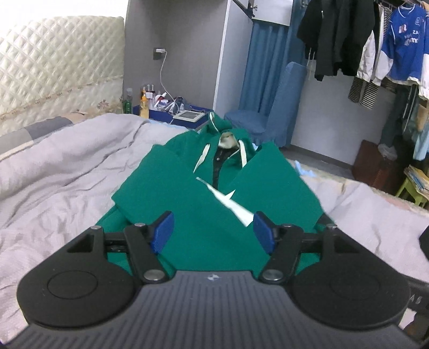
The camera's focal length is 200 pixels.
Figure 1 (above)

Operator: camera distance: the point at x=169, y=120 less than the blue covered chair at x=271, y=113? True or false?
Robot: True.
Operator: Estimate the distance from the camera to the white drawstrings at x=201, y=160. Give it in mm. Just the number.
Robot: 578
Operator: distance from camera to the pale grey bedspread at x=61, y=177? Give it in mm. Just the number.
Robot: 431
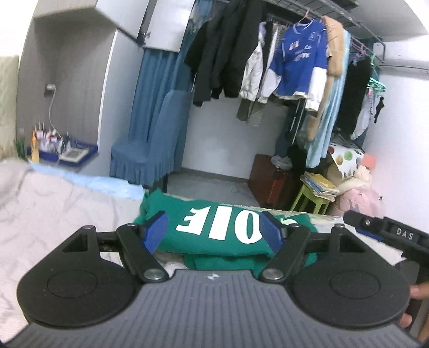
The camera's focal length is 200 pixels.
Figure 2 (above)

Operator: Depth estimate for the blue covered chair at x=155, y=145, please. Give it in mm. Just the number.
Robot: 1456
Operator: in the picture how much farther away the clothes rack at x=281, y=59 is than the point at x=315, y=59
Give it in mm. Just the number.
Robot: 283
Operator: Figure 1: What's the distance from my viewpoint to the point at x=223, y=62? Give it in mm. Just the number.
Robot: 1273
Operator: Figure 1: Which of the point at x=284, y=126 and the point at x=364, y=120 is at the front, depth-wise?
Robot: point at x=284, y=126
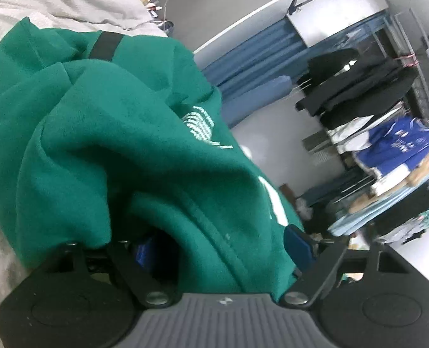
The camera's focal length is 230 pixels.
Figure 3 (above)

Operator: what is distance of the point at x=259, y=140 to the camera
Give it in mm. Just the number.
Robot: 2368
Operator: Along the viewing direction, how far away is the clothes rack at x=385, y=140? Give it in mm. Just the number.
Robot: 1510
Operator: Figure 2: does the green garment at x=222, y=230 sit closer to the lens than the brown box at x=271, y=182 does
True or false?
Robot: True.
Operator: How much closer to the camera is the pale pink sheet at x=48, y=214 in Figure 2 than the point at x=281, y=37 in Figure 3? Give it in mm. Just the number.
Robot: 1448
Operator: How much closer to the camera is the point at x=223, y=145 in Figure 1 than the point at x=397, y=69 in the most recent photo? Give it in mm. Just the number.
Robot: 452
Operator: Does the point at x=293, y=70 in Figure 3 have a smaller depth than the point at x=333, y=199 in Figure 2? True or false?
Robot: False.
